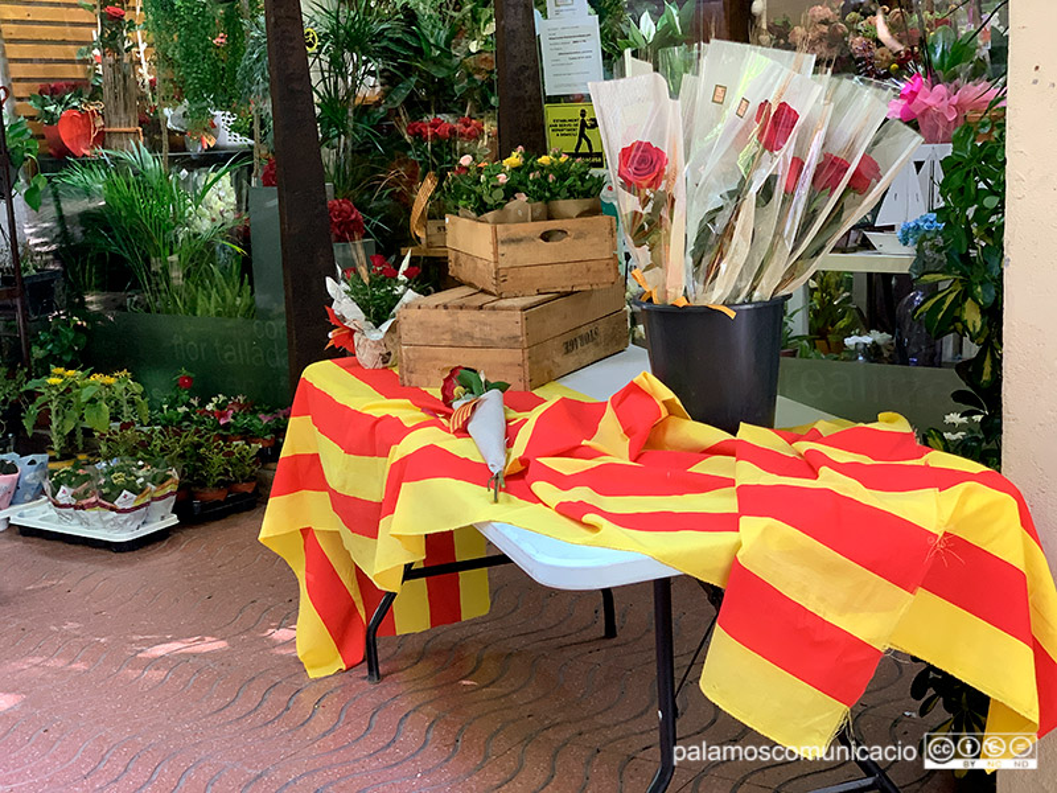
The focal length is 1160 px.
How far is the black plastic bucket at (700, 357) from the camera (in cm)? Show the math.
Edge pixels: (633, 308), (784, 308)
Actual span ≈ 28.0 cm
Apparent span = 784 - 633 = 151 px
Depth = focal length · actual span / apparent span = 1160 · 28.0 / 151 = 215.1 cm
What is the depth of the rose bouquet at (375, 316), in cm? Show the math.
Edge pixels: (379, 258), (378, 368)
Actual span ≈ 29.3 cm
Apparent span = √((379 - 378)² + (368 - 258)²) = 110 px
Depth = focal length · actual span / apparent span = 1160 · 29.3 / 110 = 309.0 cm
